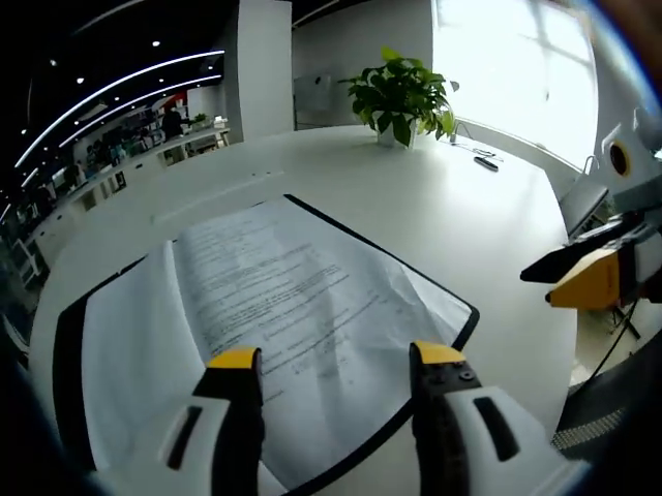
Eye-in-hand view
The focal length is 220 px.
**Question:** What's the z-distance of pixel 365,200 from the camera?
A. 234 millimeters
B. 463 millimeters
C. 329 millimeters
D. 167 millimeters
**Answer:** C. 329 millimeters

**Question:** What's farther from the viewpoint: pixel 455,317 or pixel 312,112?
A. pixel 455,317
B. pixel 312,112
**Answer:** B. pixel 312,112

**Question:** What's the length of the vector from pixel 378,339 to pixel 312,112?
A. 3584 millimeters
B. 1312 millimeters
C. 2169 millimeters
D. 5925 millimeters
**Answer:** A. 3584 millimeters

